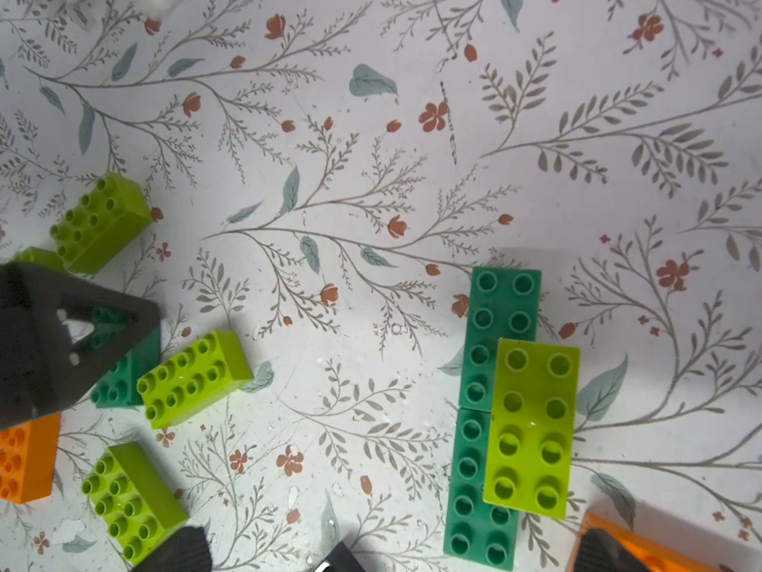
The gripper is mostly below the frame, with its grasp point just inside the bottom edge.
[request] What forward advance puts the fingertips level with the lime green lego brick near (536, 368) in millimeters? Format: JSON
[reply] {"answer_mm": 72}
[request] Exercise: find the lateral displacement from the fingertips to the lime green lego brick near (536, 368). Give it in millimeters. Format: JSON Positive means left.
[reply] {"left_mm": -57}
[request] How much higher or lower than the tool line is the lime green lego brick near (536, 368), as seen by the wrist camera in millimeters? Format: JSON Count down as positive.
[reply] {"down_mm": -6}
